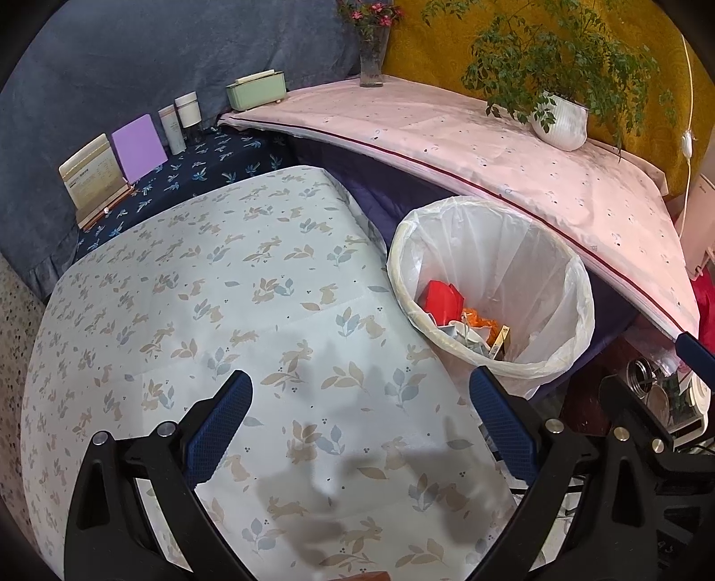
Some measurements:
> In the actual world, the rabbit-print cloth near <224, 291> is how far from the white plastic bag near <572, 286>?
around 15.7 inches
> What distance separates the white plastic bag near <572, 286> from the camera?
around 9.8 inches
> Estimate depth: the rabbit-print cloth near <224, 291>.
around 11.0 inches
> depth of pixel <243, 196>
around 15.9 inches
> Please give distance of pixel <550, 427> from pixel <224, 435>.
around 4.3 inches
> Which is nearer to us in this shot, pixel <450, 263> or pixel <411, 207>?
pixel <450, 263>
